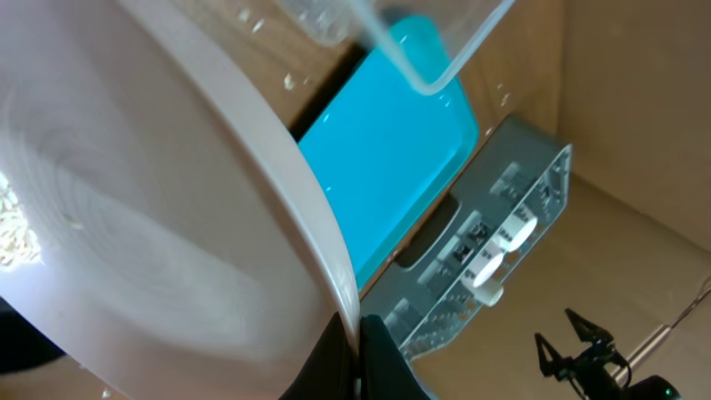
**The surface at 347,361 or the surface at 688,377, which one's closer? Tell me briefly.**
Going with the surface at 347,361.

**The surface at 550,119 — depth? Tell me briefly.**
It's about 750 millimeters away.

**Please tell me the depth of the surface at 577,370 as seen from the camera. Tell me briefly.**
682 millimeters or so.

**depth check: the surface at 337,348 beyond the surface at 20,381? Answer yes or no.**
no

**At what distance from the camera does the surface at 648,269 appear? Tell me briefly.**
Roughly 936 millimeters from the viewpoint.

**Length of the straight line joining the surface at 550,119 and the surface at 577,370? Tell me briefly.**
My estimate is 499 millimeters.

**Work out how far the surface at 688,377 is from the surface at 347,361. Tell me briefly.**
It comes to 1188 millimeters.

